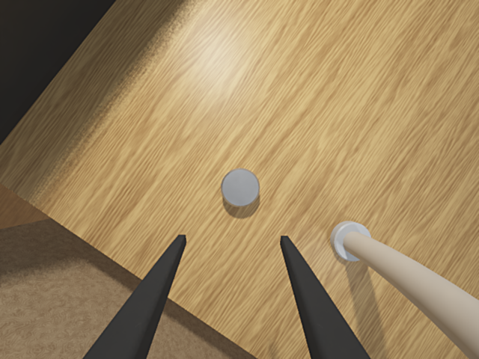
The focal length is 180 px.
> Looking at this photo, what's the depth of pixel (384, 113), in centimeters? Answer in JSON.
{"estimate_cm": 43.8}
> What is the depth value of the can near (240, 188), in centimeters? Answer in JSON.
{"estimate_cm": 38.2}
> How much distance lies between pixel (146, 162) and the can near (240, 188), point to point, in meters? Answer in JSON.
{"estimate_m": 0.221}
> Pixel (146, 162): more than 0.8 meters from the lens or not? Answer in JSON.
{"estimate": false}
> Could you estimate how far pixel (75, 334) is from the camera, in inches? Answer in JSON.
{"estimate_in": 16.7}
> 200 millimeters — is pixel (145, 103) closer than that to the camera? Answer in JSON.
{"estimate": false}
